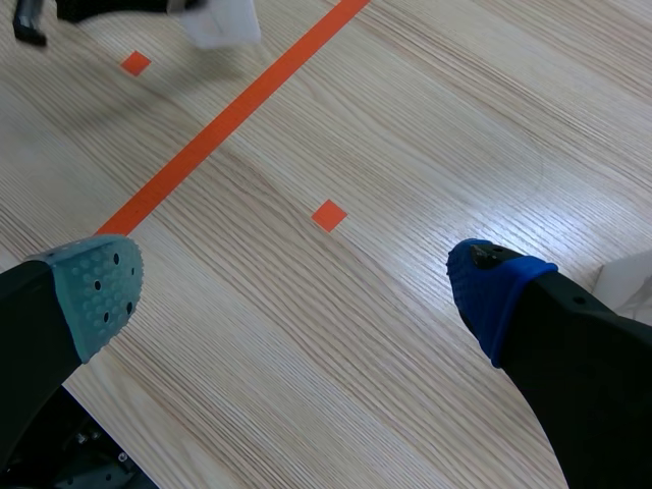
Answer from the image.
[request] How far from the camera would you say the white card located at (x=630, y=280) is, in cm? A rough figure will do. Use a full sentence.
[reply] Measured from the camera, the white card located at (x=630, y=280) is 26 cm away.
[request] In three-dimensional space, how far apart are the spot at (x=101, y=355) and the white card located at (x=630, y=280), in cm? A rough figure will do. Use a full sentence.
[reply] Measured in 3D, the distance from the spot at (x=101, y=355) to the white card located at (x=630, y=280) is 36 cm.
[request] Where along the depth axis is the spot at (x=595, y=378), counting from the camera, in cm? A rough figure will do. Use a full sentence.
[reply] In this image, the depth of the spot at (x=595, y=378) is roughly 7 cm.
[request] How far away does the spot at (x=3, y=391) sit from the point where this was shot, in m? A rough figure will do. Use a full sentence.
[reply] The spot at (x=3, y=391) is at a depth of 0.07 m.
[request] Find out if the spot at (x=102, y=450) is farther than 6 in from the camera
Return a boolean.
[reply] True
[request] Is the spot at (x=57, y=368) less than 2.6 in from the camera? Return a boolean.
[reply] False
